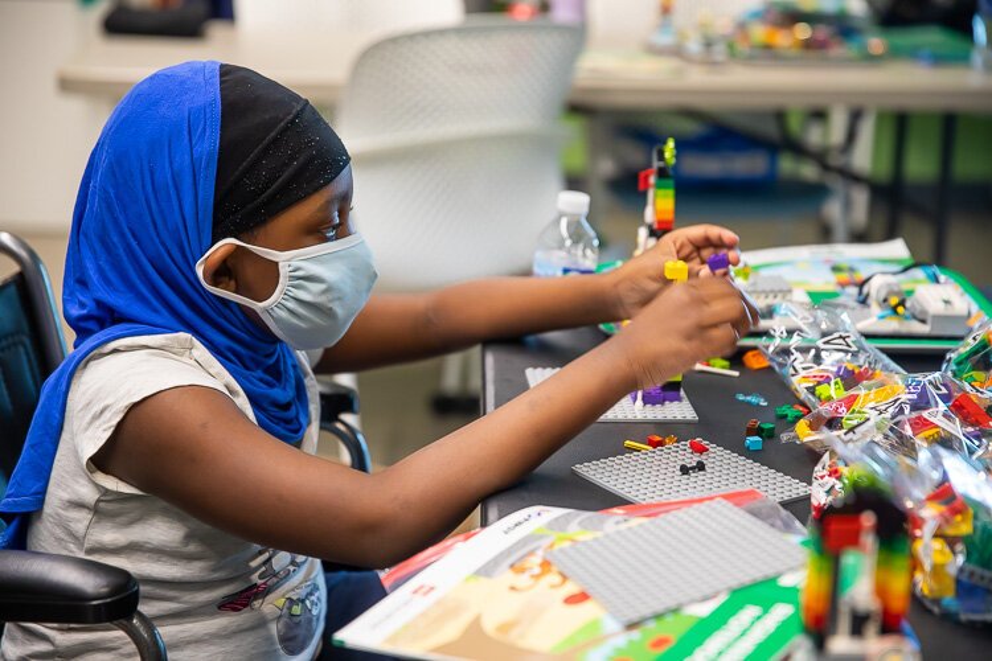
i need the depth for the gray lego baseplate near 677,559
Around 1.13 metres
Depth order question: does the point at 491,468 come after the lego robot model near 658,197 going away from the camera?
No
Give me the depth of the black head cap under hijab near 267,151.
Around 1.29 metres
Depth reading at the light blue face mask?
Around 1.33 metres
